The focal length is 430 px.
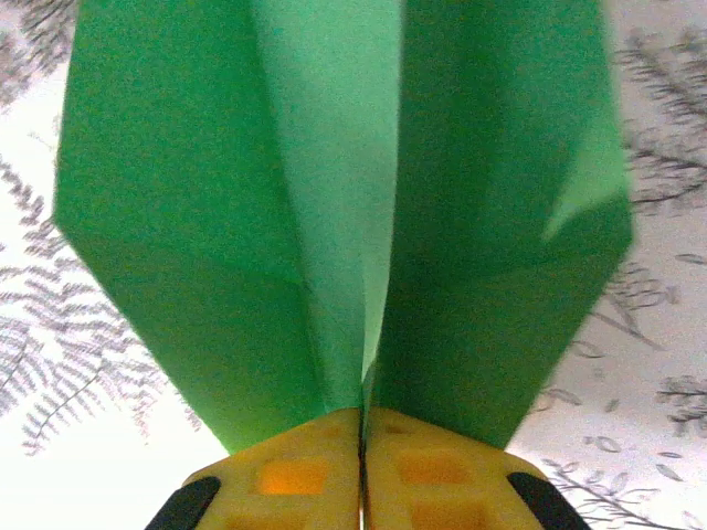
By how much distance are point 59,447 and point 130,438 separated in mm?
28

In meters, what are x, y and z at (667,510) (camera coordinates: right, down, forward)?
(0.071, 0.056, 0.098)

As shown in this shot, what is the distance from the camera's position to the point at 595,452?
9.8cm

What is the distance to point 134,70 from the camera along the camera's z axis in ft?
0.259

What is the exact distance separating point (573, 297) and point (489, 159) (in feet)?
0.103

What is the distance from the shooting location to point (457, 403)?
80 mm

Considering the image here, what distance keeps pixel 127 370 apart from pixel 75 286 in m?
0.028

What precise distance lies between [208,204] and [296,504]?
55 millimetres

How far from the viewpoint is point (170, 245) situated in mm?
80

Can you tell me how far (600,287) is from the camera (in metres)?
0.087

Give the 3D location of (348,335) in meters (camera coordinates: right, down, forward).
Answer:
(-0.002, 0.016, 0.098)

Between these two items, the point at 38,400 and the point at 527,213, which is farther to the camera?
the point at 38,400

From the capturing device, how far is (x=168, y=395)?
0.120 metres

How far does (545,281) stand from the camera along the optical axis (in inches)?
3.28

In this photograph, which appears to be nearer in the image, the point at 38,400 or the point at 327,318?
the point at 327,318

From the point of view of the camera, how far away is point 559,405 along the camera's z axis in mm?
98

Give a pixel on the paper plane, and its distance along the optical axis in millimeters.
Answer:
(331,199), 93 millimeters

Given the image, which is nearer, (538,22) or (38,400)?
(538,22)
